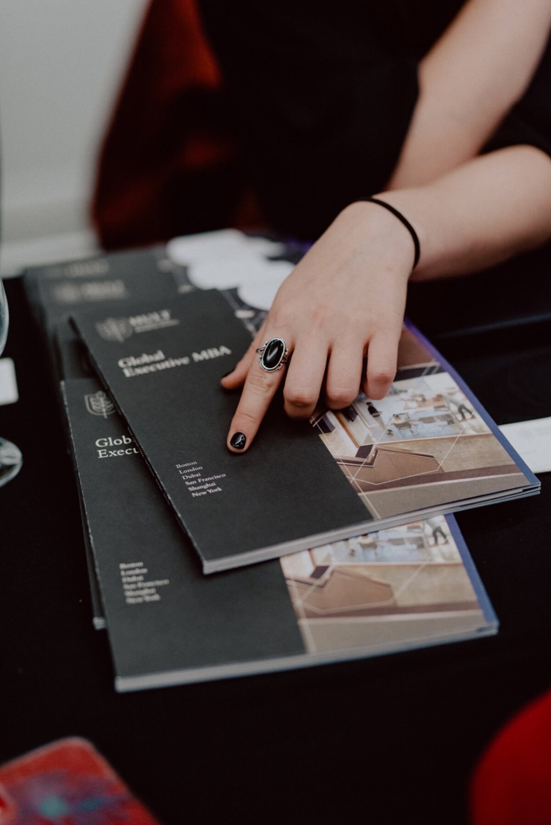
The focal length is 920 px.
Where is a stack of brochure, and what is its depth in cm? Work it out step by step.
Location: (269, 506)
Endpoints: (25, 275), (463, 639)
Apparent size = √((463 - 25)² + (639 - 275)²) = 570 px
Real size ≈ 30.1 cm
Depth = focal length × real size / apparent size = 920 × 30.1 / 570 = 48.6 cm
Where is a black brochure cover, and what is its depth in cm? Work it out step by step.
Location: (252, 596)
Endpoints: (90, 537), (490, 633)
Apparent size = √((490 - 90)² + (633 - 537)²) = 411 px
Real size ≈ 19.9 cm
Depth = focal length × real size / apparent size = 920 × 19.9 / 411 = 44.5 cm
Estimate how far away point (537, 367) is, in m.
0.604
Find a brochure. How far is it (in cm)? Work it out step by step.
Location: (287, 455)
Endpoints: (106, 386), (535, 492)
Apparent size = √((535 - 106)² + (492 - 386)²) = 442 px
Real size ≈ 24.4 cm
Depth = focal length × real size / apparent size = 920 × 24.4 / 442 = 50.8 cm
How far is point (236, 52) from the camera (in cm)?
83.3
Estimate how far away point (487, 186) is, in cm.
66.7
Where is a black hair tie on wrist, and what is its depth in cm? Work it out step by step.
Location: (404, 223)
Endpoints: (378, 198), (420, 252)
Apparent size = √((420 - 378)² + (252 - 198)²) = 68 px
Real size ≈ 4.6 cm
Depth = focal length × real size / apparent size = 920 × 4.6 / 68 = 62.2 cm
